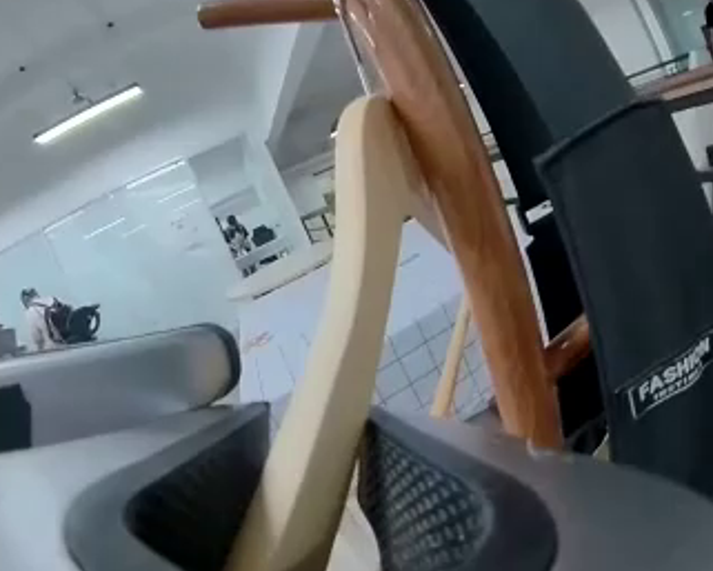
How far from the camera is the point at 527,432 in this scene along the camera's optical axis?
171 millimetres

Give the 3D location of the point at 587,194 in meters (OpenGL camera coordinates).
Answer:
(0.074, 0.027, -0.095)

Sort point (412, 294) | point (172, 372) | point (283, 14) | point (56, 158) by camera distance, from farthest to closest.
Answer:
point (56, 158) → point (412, 294) → point (283, 14) → point (172, 372)

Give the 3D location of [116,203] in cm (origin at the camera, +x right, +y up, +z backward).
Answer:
(-295.1, 96.4, -341.6)

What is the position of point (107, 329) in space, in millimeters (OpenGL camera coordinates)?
(-3096, -644, -3555)

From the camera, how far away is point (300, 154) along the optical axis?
4491 millimetres

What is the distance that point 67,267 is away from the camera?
10.802ft

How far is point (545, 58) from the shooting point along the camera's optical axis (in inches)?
3.50

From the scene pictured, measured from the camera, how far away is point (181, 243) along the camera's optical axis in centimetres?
375.3

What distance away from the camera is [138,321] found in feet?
12.06

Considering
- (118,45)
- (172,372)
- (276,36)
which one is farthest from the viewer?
(118,45)

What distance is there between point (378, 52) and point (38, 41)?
392.9 cm

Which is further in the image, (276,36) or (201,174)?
(201,174)

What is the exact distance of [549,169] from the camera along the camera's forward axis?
0.10 metres

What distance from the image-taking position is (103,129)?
3239 millimetres

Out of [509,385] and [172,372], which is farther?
[509,385]

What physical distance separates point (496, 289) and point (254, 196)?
14.247 feet

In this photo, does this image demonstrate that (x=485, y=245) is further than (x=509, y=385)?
No

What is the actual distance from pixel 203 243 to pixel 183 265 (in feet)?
1.24

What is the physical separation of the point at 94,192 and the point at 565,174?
15.512 ft

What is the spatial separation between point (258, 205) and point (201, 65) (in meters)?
2.01

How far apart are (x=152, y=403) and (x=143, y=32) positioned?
4141mm

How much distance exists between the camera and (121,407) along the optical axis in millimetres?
75
